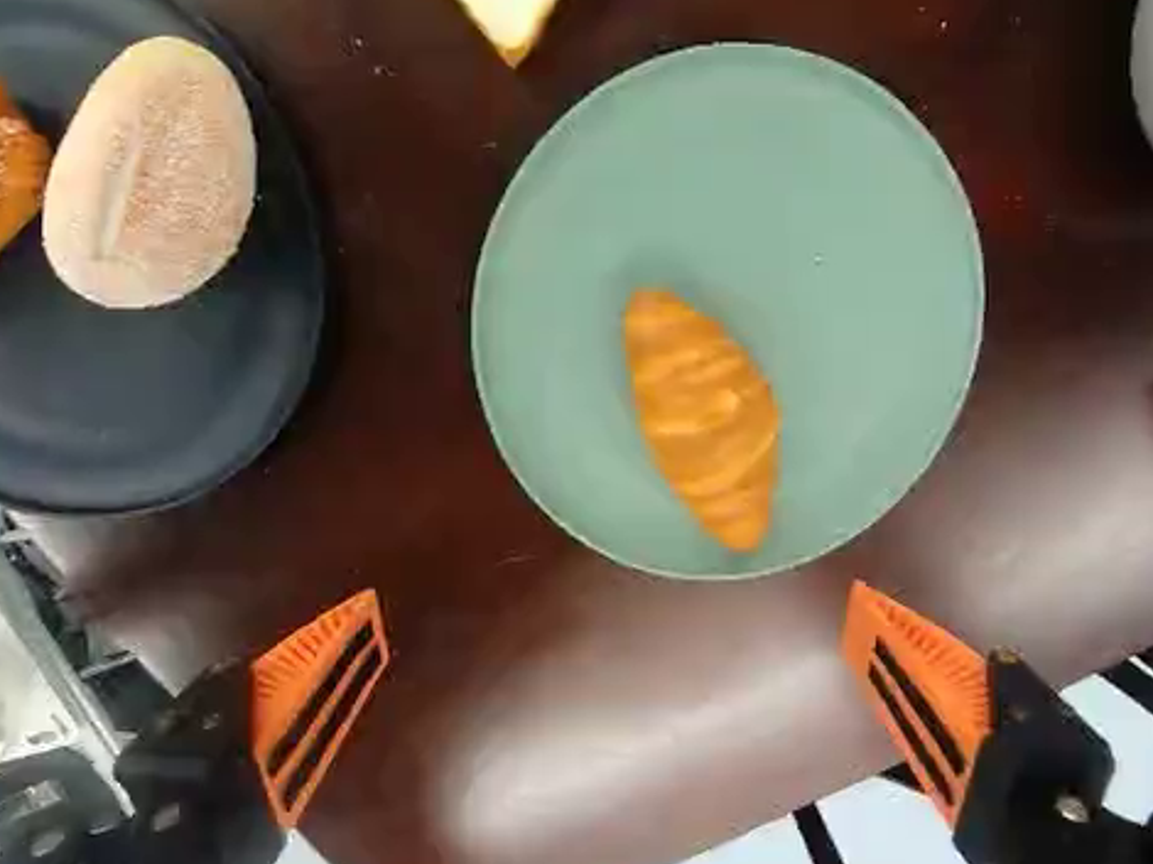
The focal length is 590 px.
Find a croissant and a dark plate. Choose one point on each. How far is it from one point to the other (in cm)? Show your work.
Croissant: pixel (702, 418), depth ≈ 27.7 cm
Dark plate: pixel (126, 430), depth ≈ 29.7 cm
Difference across the image ≈ 29.2 cm
Depth difference = 29.7 - 27.7 = 2.0 cm
Straight-line distance = √(difference across the image² + depth difference²) = √(29.2² + 2.0²) = 29.3 cm
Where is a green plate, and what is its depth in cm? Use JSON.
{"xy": [862, 249], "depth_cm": 29.1}
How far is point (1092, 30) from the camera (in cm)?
27.7
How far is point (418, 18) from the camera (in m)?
0.262
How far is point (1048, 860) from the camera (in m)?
0.096
